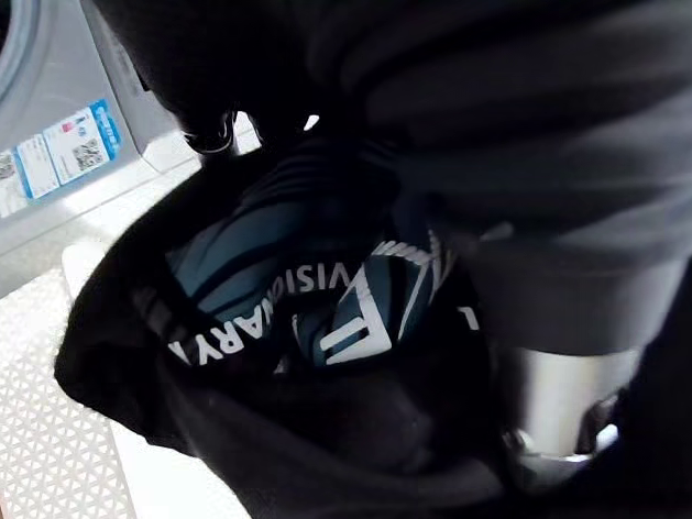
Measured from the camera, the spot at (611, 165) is 5.0 centimeters away.
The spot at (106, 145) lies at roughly 27.8 centimeters from the camera.
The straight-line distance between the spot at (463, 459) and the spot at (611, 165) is 6.3 centimeters.
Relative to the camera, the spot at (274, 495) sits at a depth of 7.3 centimeters.
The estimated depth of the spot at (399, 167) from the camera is 6.6 centimeters.
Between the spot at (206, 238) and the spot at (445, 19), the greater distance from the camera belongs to the spot at (206, 238).
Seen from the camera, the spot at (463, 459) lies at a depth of 7.0 centimeters.
